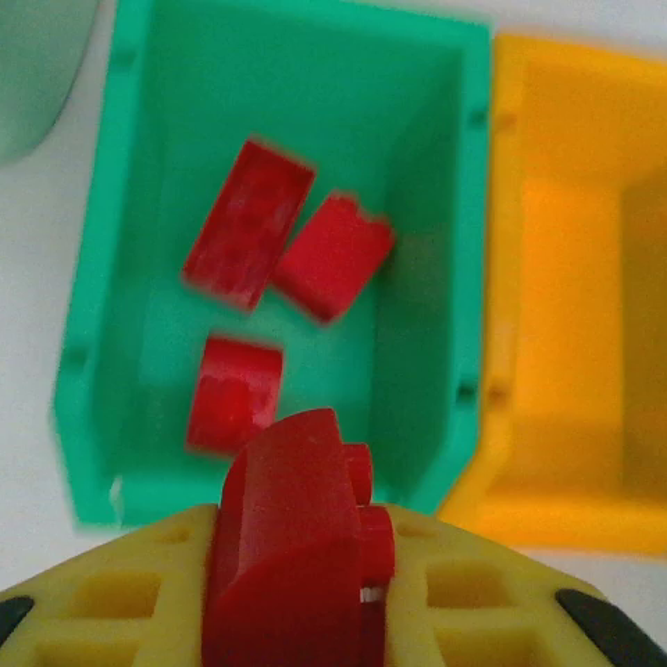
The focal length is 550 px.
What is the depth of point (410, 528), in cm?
7.9
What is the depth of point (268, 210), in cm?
21.8
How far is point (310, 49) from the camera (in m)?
0.185
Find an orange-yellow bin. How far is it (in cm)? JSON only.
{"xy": [603, 455], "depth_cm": 24.6}
